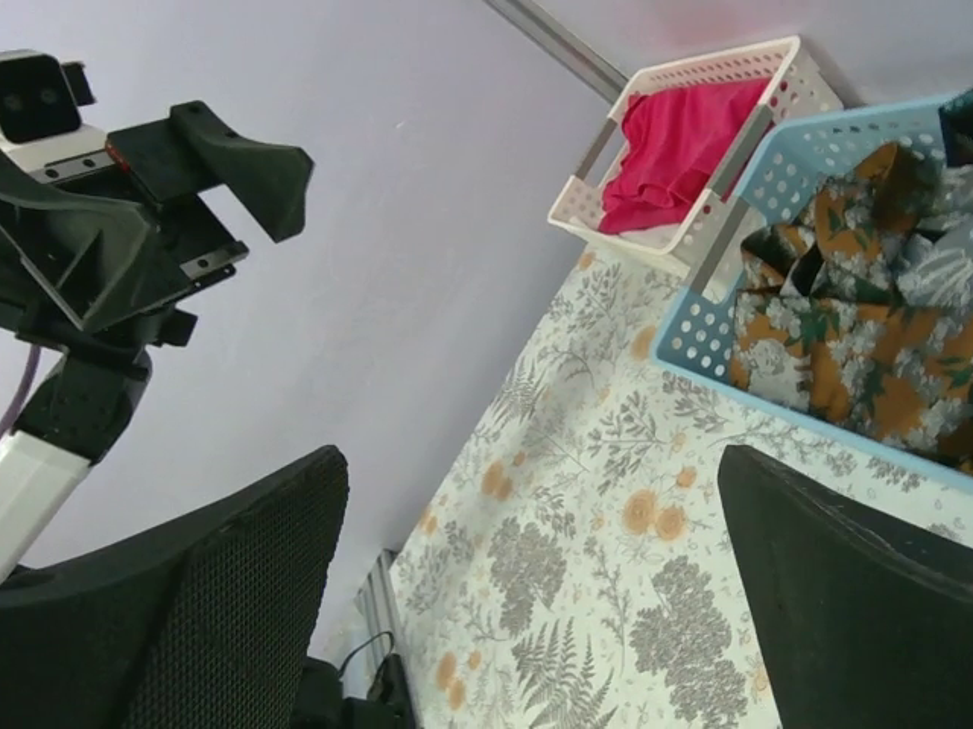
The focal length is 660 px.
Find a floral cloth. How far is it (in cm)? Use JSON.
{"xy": [897, 371], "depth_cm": 33.0}
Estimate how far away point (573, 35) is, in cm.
80.2
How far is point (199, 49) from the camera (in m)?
0.704
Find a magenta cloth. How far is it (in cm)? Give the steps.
Position in the image: (683, 122)
Edge pixels: (611, 232), (704, 84)
Size in pixels = √((704 − 611)² + (232 − 84)²) = 175 px
Physical size ≈ 17.7 cm
Distance = focal length × physical size ÷ size in pixels = 660 × 17.7 ÷ 175 = 66.8 cm
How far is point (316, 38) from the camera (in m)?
0.738
